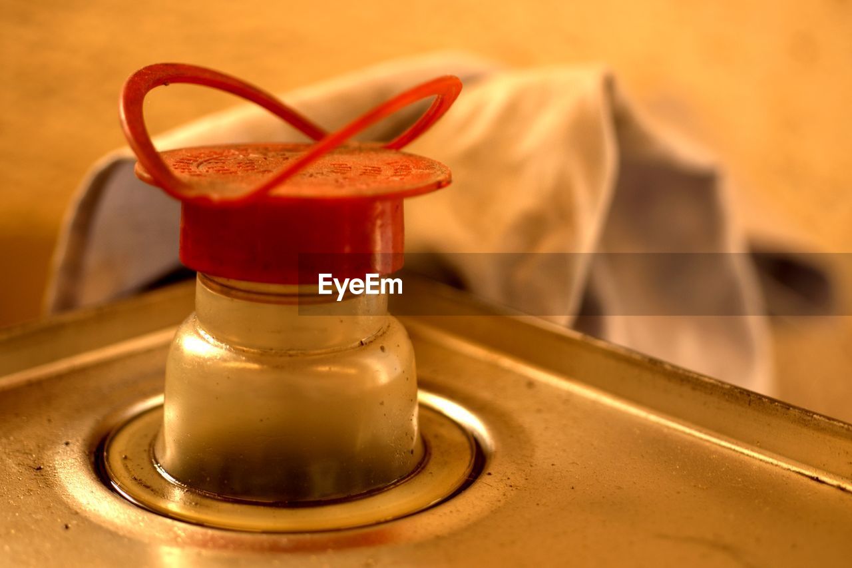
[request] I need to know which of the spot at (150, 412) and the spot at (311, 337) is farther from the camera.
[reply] the spot at (150, 412)
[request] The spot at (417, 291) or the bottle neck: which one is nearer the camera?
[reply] The bottle neck is nearer the lens.
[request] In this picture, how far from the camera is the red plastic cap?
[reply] It's roughly 19.0 centimeters from the lens.
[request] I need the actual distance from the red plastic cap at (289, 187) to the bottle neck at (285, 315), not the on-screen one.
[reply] That's roughly 2.2 centimeters.
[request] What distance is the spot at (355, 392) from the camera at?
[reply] Somewhere near 20.4 centimeters.
